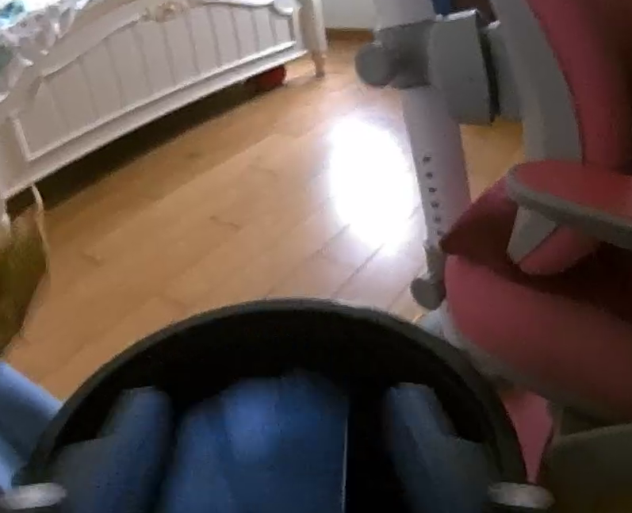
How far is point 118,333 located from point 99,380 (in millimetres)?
793

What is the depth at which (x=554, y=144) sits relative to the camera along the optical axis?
283 millimetres

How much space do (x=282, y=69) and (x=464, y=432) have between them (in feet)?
8.256

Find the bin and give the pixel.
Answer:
(426, 341)

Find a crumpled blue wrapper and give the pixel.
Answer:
[259,468]

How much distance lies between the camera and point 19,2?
8.613 ft

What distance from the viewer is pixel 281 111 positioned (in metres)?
2.143

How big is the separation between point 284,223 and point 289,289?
11.27 inches

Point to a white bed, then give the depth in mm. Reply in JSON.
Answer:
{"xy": [140, 63], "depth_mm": 1705}

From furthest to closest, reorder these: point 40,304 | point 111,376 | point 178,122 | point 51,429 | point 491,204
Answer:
point 178,122 > point 40,304 > point 491,204 > point 111,376 > point 51,429

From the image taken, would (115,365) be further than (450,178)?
No

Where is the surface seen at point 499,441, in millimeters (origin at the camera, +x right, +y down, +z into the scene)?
(104, 100, 246)

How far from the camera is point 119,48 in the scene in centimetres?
159.9

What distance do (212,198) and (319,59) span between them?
143.4cm

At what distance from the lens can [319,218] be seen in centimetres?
135.5

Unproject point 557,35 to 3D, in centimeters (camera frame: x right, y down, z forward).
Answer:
(14.7, -13.2, 24.7)

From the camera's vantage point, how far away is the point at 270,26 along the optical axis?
87.92 inches

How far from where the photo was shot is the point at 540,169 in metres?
0.275

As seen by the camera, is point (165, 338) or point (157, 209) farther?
point (157, 209)

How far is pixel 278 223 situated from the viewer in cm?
134.8
